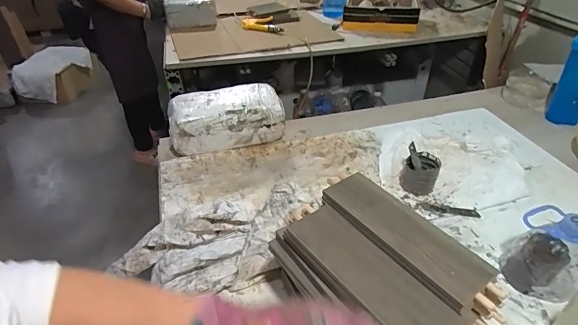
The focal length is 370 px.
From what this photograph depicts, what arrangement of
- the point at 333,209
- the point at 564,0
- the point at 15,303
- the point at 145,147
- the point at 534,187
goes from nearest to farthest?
the point at 15,303 < the point at 333,209 < the point at 534,187 < the point at 564,0 < the point at 145,147

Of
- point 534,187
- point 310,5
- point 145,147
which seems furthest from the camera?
point 145,147

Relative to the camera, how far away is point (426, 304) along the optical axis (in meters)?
0.367

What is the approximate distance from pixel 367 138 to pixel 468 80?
103.5 cm

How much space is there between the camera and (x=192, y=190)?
0.744 m

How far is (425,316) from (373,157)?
492 mm

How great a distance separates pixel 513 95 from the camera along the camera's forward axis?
1032 mm

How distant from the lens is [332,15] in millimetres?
1791

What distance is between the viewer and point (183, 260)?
1.879ft

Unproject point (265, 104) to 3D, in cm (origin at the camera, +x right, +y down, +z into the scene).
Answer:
(-5.1, -12.8, 82.7)

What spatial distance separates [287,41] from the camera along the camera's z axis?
1.523 meters

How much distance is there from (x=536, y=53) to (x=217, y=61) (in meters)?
1.235

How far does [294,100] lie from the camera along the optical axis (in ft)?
6.175

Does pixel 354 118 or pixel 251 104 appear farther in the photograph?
pixel 354 118

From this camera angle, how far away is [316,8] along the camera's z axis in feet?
5.871

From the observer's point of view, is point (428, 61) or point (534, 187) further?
point (428, 61)

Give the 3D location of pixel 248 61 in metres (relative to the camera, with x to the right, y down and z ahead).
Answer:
(-0.157, -0.389, 1.438)

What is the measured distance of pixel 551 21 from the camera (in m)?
1.359

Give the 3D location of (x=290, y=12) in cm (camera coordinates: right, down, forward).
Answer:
(0.5, -66.3, 165.5)

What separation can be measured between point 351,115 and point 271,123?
0.823 feet

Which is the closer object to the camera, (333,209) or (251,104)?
(333,209)

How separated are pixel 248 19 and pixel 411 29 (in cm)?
66.6

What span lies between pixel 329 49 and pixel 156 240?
1.077 m
